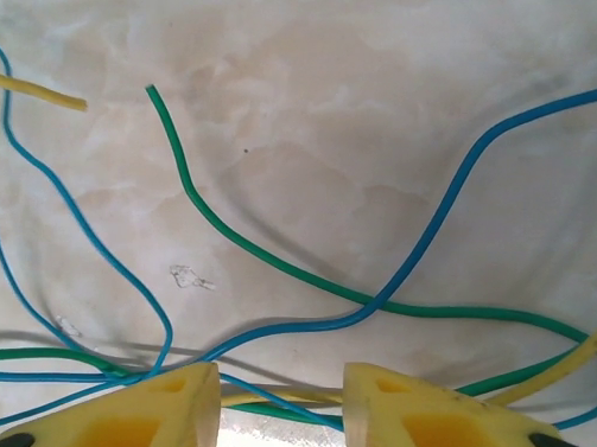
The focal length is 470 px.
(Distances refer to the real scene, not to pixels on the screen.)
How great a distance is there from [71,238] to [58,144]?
0.036 metres

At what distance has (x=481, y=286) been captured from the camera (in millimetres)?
132

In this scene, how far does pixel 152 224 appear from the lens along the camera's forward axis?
158 millimetres

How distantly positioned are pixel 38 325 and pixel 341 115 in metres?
0.133

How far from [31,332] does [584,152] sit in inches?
7.52

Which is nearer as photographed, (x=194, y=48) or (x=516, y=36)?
(x=516, y=36)

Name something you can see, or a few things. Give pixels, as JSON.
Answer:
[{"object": "green cable", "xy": [203, 209]}]

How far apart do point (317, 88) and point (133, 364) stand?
111mm

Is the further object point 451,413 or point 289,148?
point 289,148

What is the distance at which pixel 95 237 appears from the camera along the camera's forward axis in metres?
0.164

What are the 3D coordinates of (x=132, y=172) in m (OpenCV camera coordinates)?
(-0.058, -0.018, 0.160)

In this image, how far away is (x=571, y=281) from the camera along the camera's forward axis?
127 millimetres

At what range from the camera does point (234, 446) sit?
150 mm

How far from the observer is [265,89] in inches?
5.86

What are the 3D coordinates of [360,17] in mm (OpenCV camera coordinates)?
(19, -63, 142)

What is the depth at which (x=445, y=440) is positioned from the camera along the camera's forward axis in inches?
2.94

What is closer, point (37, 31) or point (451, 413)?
point (451, 413)

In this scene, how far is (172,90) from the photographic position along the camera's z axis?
0.515 feet
